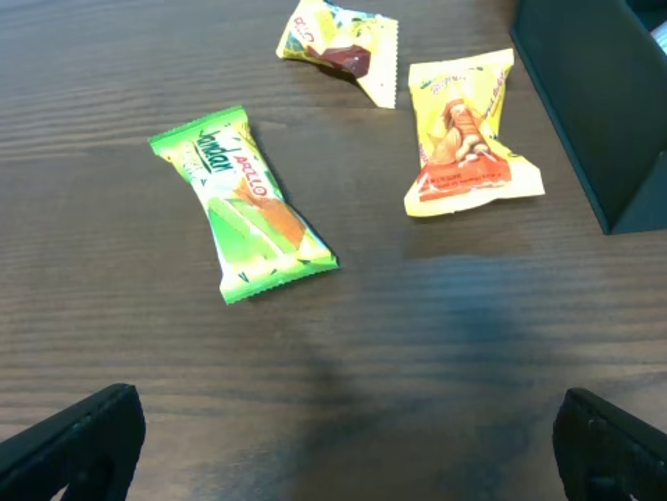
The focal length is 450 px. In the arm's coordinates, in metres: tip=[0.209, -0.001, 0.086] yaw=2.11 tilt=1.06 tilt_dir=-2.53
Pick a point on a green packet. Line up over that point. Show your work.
Green packet: at (273, 251)
Spot straight below the gripper: (370, 480)
Offset right in the image ~ -0.042 m
Offset up in the image ~ 0.094 m
Image right, in the arm's axes = (cos(yaw), sin(yaw)) = (cos(2.11), sin(2.11)) = (-0.513, 0.858)
Image up, in the arm's axes = (-sin(yaw), cos(yaw)) = (-0.858, -0.513)
Move = offset right * image right + offset up * image up = -0.042 * (-0.513, 0.858) + 0.094 * (-0.858, -0.513) = (-0.059, -0.084) m
New position = tip + move = (0.209, -0.001) + (-0.059, -0.084) = (0.150, -0.085) m
Length of the move = sqrt((-0.059)**2 + (-0.084)**2) = 0.103 m
Lined up before moving (within 0.02 m)? 0.103 >= 0.02, so no
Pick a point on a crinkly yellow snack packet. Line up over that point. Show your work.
Crinkly yellow snack packet: at (343, 39)
Spot straight below the gripper: (370, 480)
Offset right in the image ~ -0.009 m
Offset up in the image ~ 0.250 m
Image right, in the arm's axes = (cos(yaw), sin(yaw)) = (cos(2.11), sin(2.11)) = (-0.513, 0.858)
Image up, in the arm's axes = (-sin(yaw), cos(yaw)) = (-0.858, -0.513)
Move = offset right * image right + offset up * image up = -0.009 * (-0.513, 0.858) + 0.250 * (-0.858, -0.513) = (-0.210, -0.136) m
New position = tip + move = (0.209, -0.001) + (-0.210, -0.136) = (-0.001, -0.137) m
Length of the move = sqrt((-0.210)**2 + (-0.136)**2) = 0.250 m
Lined up before moving (within 0.02 m)? 0.250 >= 0.02, so no
